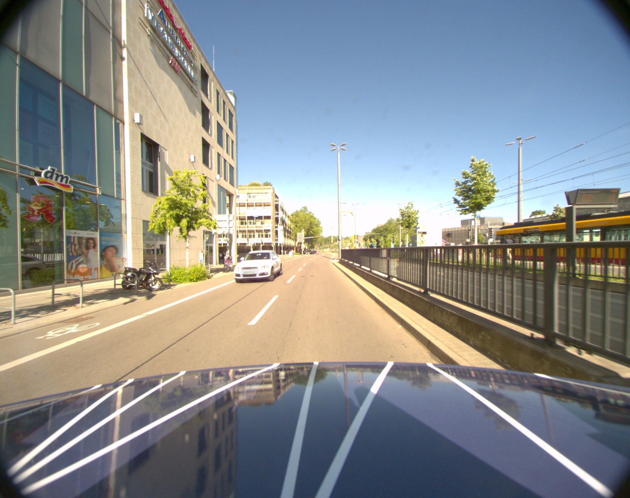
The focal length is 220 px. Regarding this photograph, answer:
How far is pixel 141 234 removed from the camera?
13.8m

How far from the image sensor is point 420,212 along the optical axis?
22334 millimetres

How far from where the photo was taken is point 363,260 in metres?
10.9

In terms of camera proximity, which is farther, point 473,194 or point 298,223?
point 298,223

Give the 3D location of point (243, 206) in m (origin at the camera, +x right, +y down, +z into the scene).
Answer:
(-22.44, -13.74, 67.86)

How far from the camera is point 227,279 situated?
13993mm

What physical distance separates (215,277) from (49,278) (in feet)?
26.9

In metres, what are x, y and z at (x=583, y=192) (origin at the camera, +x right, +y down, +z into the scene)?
(10.68, -2.33, 8.83)

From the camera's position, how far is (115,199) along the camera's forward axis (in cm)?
1234

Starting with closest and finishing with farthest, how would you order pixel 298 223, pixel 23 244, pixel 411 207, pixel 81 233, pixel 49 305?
1. pixel 49 305
2. pixel 23 244
3. pixel 81 233
4. pixel 411 207
5. pixel 298 223

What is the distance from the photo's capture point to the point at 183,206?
11.9 meters

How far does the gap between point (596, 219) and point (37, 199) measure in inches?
1321

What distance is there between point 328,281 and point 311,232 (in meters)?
65.9

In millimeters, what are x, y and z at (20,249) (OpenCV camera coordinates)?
(-11147, -70, 8339)

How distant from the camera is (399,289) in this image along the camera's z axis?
6.27m

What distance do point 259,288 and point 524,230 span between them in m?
22.0

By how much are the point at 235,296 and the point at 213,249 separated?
17114 millimetres

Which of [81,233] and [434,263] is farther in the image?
[81,233]

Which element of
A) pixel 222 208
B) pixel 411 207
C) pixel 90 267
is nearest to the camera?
pixel 90 267

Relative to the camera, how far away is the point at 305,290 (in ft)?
30.1

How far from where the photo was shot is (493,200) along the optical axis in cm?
1237

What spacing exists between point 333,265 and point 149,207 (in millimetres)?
15538

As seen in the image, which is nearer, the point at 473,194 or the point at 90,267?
the point at 90,267
